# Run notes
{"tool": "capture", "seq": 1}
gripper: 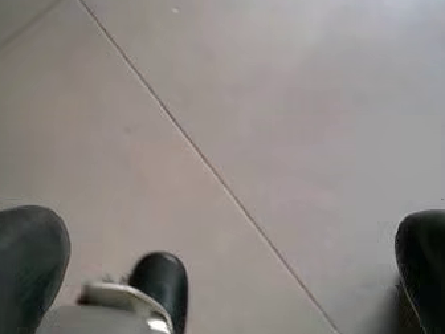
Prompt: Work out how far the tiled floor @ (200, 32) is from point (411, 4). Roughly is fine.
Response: Roughly 246 mm.

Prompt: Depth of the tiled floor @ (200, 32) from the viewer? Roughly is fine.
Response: Roughly 625 mm.

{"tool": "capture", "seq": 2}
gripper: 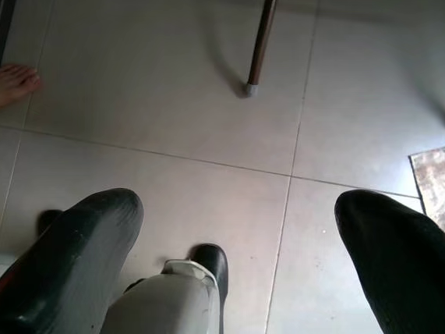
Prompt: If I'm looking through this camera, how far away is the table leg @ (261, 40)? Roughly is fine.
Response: Roughly 584 mm.

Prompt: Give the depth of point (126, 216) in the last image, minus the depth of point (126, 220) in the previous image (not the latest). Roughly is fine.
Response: -524 mm.

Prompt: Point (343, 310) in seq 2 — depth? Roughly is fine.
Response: Roughly 607 mm.

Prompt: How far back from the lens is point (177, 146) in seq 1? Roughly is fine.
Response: Roughly 619 mm.

